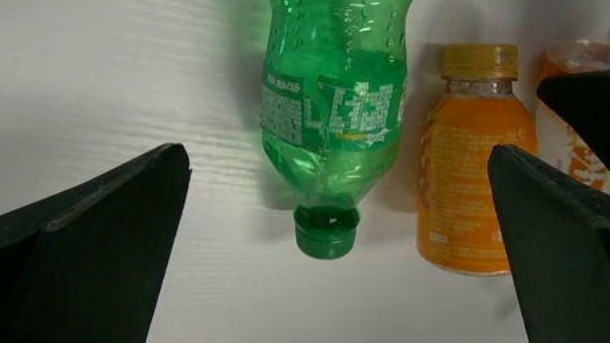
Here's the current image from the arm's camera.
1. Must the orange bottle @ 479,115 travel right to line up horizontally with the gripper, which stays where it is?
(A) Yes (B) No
B
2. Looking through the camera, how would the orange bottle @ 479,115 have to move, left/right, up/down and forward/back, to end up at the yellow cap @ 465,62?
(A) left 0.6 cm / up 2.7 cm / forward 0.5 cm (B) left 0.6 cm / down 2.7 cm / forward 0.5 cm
A
